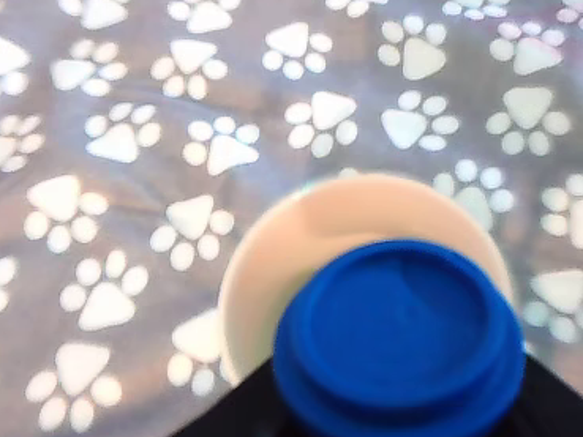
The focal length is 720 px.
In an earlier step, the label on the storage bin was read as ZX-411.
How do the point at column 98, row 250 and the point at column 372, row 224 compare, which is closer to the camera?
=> The point at column 372, row 224.
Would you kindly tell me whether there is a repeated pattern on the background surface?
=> Yes, there is.
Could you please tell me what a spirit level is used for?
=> A spirit level is used to check whether a surface is perfectly horizontal or vertical.
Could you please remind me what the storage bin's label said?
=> The storage bin's label said ZX-411.
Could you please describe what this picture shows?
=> A round object is held close to the camera above a pale round item, with a paw-print fabric underneath.
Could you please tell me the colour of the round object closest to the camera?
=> It is blue.
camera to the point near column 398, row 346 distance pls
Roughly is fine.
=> Approx. 90 mm.
